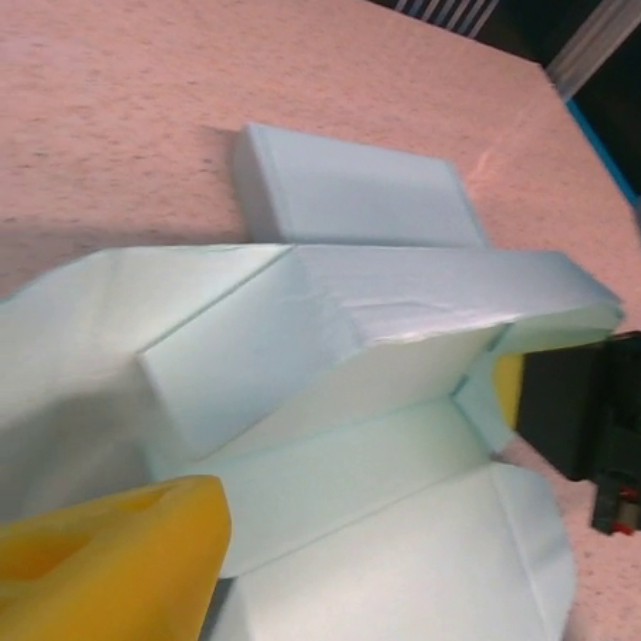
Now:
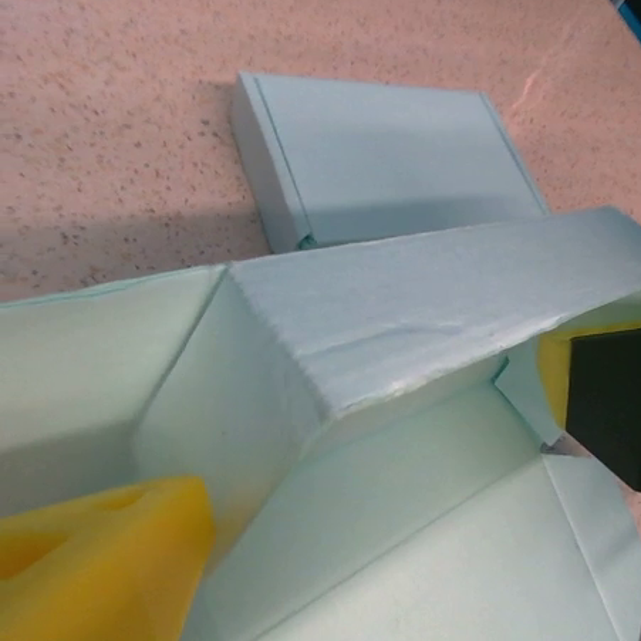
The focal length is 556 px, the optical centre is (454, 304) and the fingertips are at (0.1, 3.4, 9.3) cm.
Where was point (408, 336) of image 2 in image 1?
[415, 307]
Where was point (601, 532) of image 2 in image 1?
[538, 534]
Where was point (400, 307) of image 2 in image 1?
[409, 290]
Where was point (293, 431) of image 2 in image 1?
[330, 353]
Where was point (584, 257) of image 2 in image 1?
[533, 284]
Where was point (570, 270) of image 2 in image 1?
[522, 291]
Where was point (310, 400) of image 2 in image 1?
[349, 333]
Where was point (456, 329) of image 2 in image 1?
[447, 309]
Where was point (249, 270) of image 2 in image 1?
[308, 251]
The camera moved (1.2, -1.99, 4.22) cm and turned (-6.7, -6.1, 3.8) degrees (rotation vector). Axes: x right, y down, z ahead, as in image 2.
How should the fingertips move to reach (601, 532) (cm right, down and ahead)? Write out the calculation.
In image 1: (538, 534)
Lens distortion: small
Corrected for the turn = (538, 534) rotated by (6.7, 6.1, -3.8) degrees = (608, 458)
Parallax in y = 458 - 532 = -74 px
Pixels from centre = 458 - 304 = 154 px
Depth = (focal length * move down - pixels from centre * move ahead) / parallax = (556 * (-1.99) - 154 * 4.22) / (-74) = (-1106.44 - 649.88) / (-74) = -1756.32 / (-74) = 23.7 cm
Right of the camera = (x - centre x) * depth / focal length = (601 - 454) * 23.7 / 556 = 6.3 cm
Down from the camera = (y - centre y) * depth / focal length = (532 - 304) * 23.7 / 556 = 9.7 cm
From the fingertips = (right, down, depth) - fingertips = (6.3, 9.7, 23.7) - (0.1, 3.4, 9.3) = (6.2, 6.3, 14.4) cm
Between the fingers? no
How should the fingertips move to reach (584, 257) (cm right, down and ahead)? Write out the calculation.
In image 1: (533, 284)
Lens distortion: small
Corrected for the turn = (533, 284) rotated by (6.7, 6.1, -3.8) degrees = (592, 210)
Parallax in y = 210 - 257 = -47 px
Pixels from centre = 210 - 304 = -94 px
Depth = (focal length * move down - pixels from centre * move ahead) / parallax = (556 * (-1.99) - (-94) * 4.22) / (-47) = (-1106.44 - (-396.68)) / (-47) = -709.76 / (-47) = 15.1 cm
Right of the camera = (x - centre x) * depth / focal length = (584 - 454) * 15.1 / 556 = 3.5 cm
Down from the camera = (y - centre y) * depth / focal length = (257 - 304) * 15.1 / 556 = -1.3 cm
From the fingertips = (right, down, depth) - fingertips = (3.5, -1.3, 15.1) - (0.1, 3.4, 9.3) = (3.4, -4.7, 5.8) cm
Between the fingers? no
